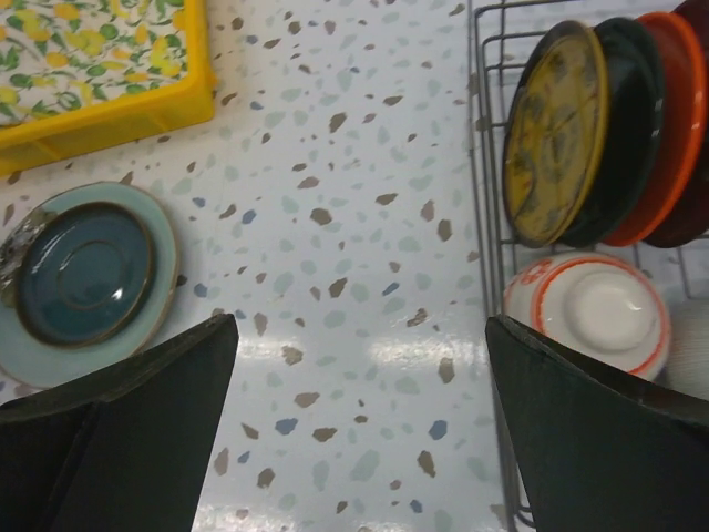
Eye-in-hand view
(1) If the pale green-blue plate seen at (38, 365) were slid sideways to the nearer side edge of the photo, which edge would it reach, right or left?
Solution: left
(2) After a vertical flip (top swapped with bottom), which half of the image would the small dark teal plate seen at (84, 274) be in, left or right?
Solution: left
